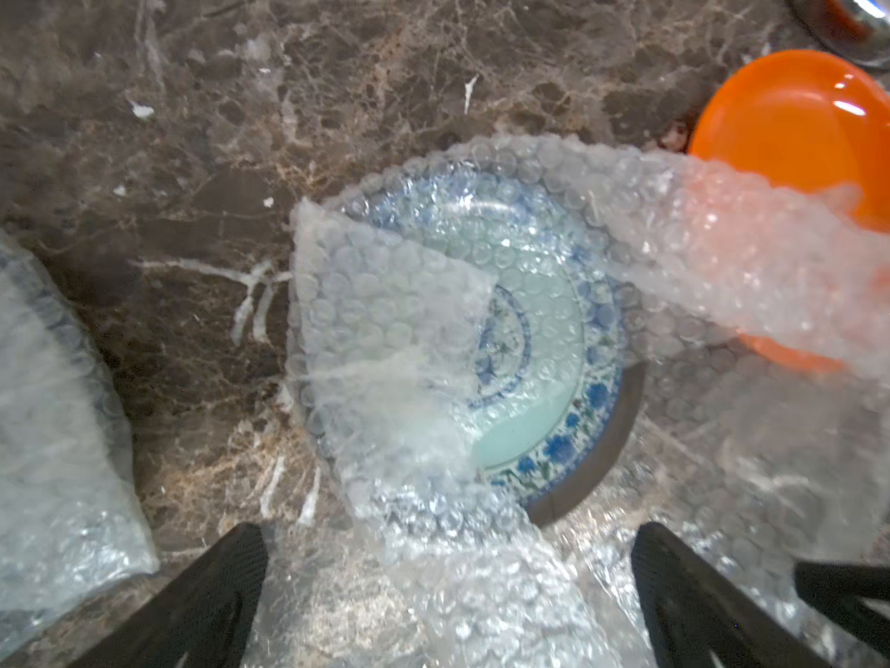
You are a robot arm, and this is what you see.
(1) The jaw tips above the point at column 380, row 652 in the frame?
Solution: Yes.
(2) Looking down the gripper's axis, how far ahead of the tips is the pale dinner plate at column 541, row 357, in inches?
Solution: I'd say 3.5 inches.
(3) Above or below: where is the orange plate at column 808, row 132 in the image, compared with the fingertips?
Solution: The orange plate at column 808, row 132 appears above the fingertips in the image.
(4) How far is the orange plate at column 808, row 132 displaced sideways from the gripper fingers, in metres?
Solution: I'd say 0.196 metres to the right.
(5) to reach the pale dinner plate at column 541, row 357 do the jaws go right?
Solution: yes
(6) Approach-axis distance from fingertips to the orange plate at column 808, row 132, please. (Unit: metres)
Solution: The orange plate at column 808, row 132: 0.164 metres.
